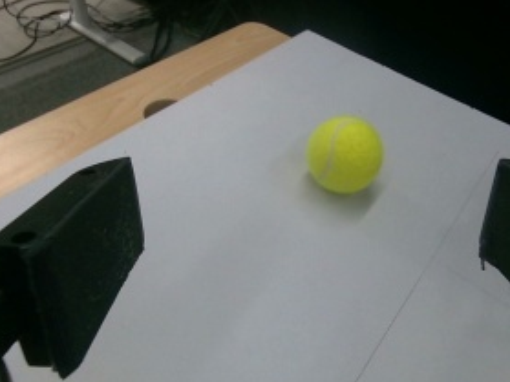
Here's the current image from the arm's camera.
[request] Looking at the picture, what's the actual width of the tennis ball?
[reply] 2.5 inches.
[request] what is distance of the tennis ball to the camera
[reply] 12.6 inches.
